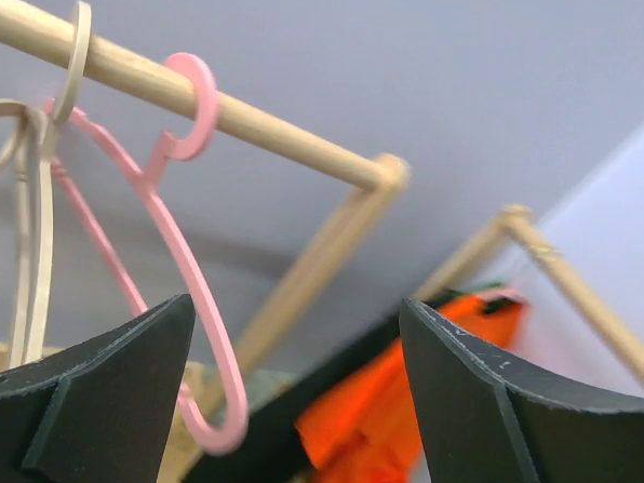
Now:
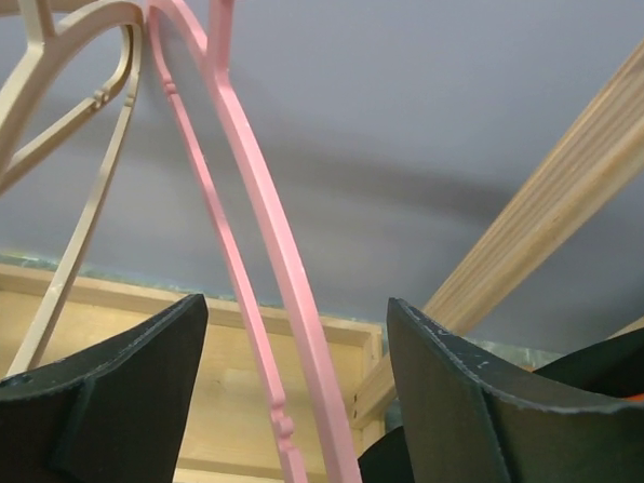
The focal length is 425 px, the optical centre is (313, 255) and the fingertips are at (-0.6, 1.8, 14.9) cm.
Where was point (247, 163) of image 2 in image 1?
[179, 247]
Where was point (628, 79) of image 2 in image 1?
[347, 209]
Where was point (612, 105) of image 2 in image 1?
[341, 220]
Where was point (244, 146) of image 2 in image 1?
[176, 235]
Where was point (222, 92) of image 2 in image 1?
[154, 199]
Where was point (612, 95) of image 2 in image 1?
[341, 214]
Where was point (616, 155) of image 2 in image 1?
[341, 243]
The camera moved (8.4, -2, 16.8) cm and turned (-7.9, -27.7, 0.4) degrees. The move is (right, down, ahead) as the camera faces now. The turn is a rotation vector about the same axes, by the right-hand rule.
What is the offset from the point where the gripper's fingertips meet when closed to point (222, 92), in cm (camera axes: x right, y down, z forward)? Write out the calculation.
In image 1: (154, 199)
Lens distortion: small
Without the rotation = (154, 199) rotated by (7.9, 27.7, -0.4) degrees = (365, 142)
Shift in x = 365 − 222 = 143 px
Pixels from centre = 365 − 313 = 52 px
Depth = (focal length × move right − pixels from centre × move ahead) ÷ shift = (425 × 8.4 − 52 × 16.8) ÷ 143 = (3570 − 873.6) ÷ 143 = 2696.4 ÷ 143 = 18.9 cm
Right of the camera = (x − centre x) × depth ÷ focal length = (222 − 313) × 18.9 ÷ 425 = -4.0 cm
Down from the camera = (y − centre y) × depth ÷ focal length = (92 − 255) × 18.9 ÷ 425 = -7.2 cm
From the fingertips = (right, down, depth) − fingertips = (-4.0, -7.2, 18.9) − (-0.6, 1.8, 14.9) = (-3.4, -9.0, 4.0) cm
Between the fingers? no
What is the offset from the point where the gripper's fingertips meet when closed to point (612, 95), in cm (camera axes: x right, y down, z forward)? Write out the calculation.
In image 1: (341, 214)
Lens distortion: too large to triangulate
Depth by eye ≈ 21.5 cm
Right of the camera ≈ 15.4 cm
Down from the camera ≈ -8.2 cm
From the fingertips = (right, down, depth) − fingertips = (15.4, -8.2, 21.5) − (-0.6, 1.8, 14.9) = (16.0, -10.0, 6.6) cm
Between the fingers? no
